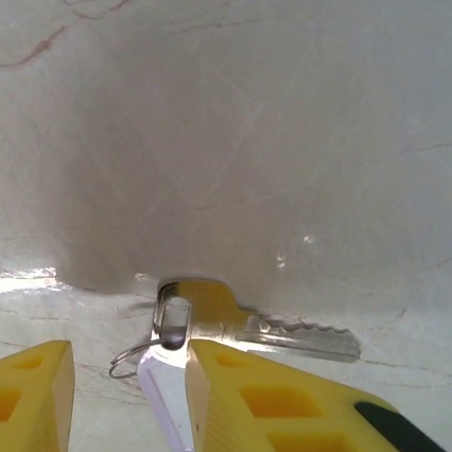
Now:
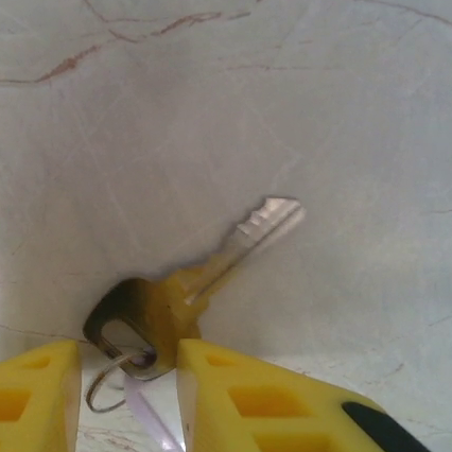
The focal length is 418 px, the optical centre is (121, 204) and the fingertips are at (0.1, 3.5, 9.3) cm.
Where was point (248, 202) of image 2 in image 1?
[219, 152]
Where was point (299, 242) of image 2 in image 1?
[276, 188]
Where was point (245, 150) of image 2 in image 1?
[209, 104]
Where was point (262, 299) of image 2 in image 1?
[247, 246]
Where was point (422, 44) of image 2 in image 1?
out of view
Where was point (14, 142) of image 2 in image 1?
[9, 117]
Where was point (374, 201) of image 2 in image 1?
[347, 142]
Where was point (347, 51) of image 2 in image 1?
out of view
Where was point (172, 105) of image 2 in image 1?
[136, 70]
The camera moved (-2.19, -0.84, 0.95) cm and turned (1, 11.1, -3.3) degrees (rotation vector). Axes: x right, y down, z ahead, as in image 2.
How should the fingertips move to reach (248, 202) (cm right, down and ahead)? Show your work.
In image 1: (219, 152)
Lens distortion: small
Corrected for the turn = (219, 152) rotated by (-1, -11.1, 3.3) degrees = (139, 164)
Shift in x = 139 - 248 = -109 px
Pixels from centre = 139 - 121 = 18 px
Depth = (focal length × move right - pixels from centre × move ahead) / shift = (418 × (-2.19) - 18 × 0.95) / (-109) = (-915.42 - 17.1) / (-109) = -932.52 / (-109) = 8.6 cm
Right of the camera = (x - centre x) × depth / focal length = (248 - 121) × 8.6 / 418 = 2.6 cm
Down from the camera = (y - centre y) × depth / focal length = (202 - 204) × 8.6 / 418 = 0.0 cm
From the fingertips = (right, down, depth) - fingertips = (2.6, 0.0, 8.6) - (0.1, 3.5, 9.3) = (2.5, -3.5, -0.7) cm
Is that point where the fingertips would close? no
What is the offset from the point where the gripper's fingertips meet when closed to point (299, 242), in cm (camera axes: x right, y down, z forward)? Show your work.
In image 1: (276, 188)
Lens distortion: small
Corrected for the turn = (276, 188) rotated by (-1, -11.1, 3.3) degrees = (189, 202)
Shift in x = 189 - 299 = -110 px
Pixels from centre = 189 - 121 = 68 px
Depth = (focal length × move right - pixels from centre × move ahead) / shift = (418 × (-2.19) - 68 × 0.95) / (-110) = (-915.42 - 64.6) / (-110) = -980.02 / (-110) = 8.9 cm
Right of the camera = (x - centre x) × depth / focal length = (299 - 121) × 8.9 / 418 = 3.8 cm
Down from the camera = (y - centre y) × depth / focal length = (242 - 204) × 8.9 / 418 = 0.8 cm
From the fingertips = (right, down, depth) - fingertips = (3.8, 0.8, 8.9) - (0.1, 3.5, 9.3) = (3.7, -2.7, -0.4) cm
Is that point where the fingertips would close? no
